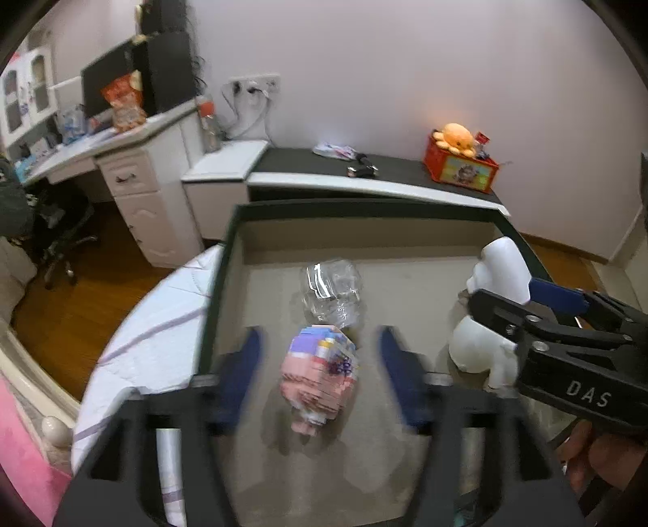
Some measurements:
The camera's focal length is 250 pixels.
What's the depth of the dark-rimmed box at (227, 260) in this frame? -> Around 18.0 centimetres.
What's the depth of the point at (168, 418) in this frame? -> Around 5.6 centimetres.
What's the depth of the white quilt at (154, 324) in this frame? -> Around 18.0 centimetres.
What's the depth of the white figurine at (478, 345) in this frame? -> Around 13.5 centimetres.
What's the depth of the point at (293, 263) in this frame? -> Around 23.0 centimetres.
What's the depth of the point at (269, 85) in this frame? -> Around 91.8 centimetres.
